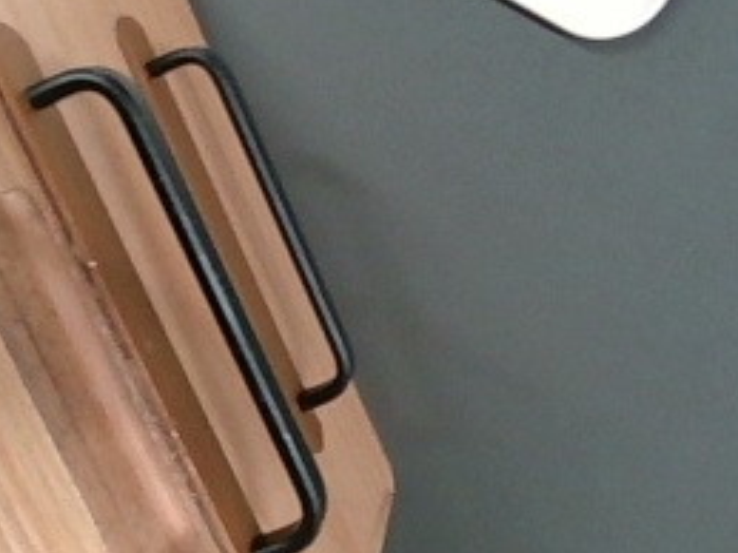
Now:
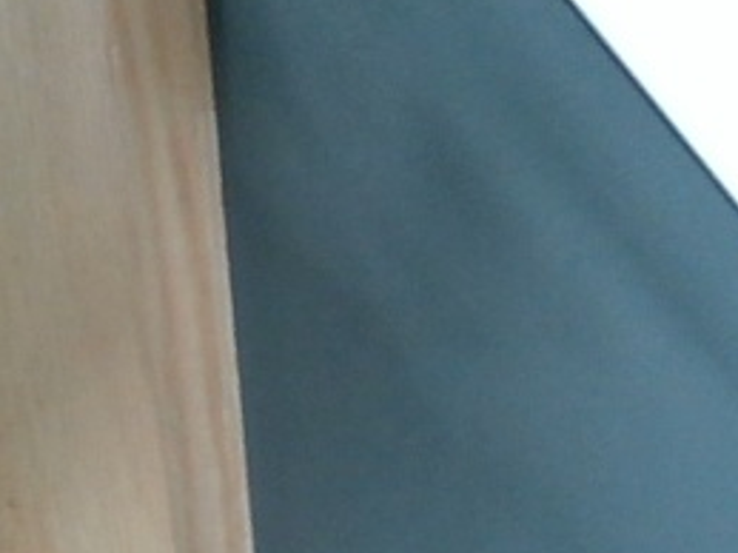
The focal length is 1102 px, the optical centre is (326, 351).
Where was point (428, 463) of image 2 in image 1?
[438, 257]
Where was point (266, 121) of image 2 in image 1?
[265, 93]
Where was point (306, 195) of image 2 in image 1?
[305, 127]
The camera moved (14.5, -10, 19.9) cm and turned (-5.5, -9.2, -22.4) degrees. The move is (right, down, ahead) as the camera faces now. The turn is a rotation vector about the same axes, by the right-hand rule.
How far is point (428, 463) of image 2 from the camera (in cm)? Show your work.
Same point in image 1: (438, 257)
Lens distortion: small
Corrected for the turn = (438, 257) rotated by (5.5, 9.2, 22.4) degrees = (669, 234)
Parallax in x = 669 - 428 = 241 px
Pixels from centre = 669 - 326 = 343 px
Depth = (focal length * move right - pixels from centre * move ahead) / parallax = (1102 * 14.5 - 343 * 19.9) / 241 = (15979 - 6825.7) / 241 = 9153.3 / 241 = 38.0 cm
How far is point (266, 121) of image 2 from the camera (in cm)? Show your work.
Same point in image 1: (265, 93)
Lens distortion: small
Corrected for the turn = (265, 93) rotated by (5.5, 9.2, 22.4) degrees = (567, 8)
Parallax in x = 567 - 266 = 301 px
Pixels from centre = 567 - 326 = 241 px
Depth = (focal length * move right - pixels from centre * move ahead) / parallax = (1102 * 14.5 - 241 * 19.9) / 301 = (15979 - 4795.9) / 301 = 11183.1 / 301 = 37.2 cm
